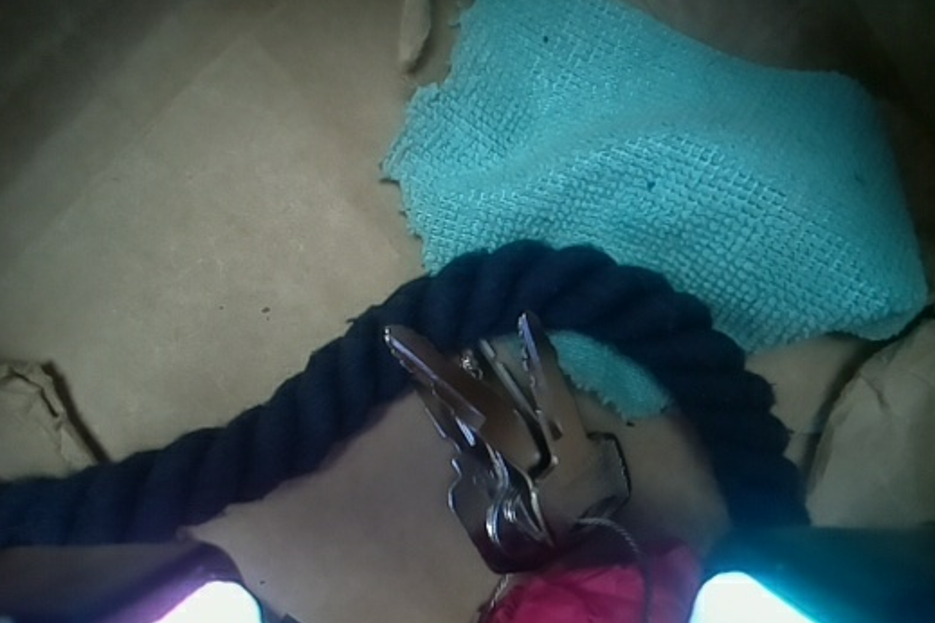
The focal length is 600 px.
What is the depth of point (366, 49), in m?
0.123
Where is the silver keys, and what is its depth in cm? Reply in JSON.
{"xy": [499, 433], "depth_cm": 12.0}
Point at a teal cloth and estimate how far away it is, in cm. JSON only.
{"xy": [669, 168], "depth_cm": 11.2}
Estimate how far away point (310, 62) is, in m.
0.121
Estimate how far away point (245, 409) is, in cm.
12.3
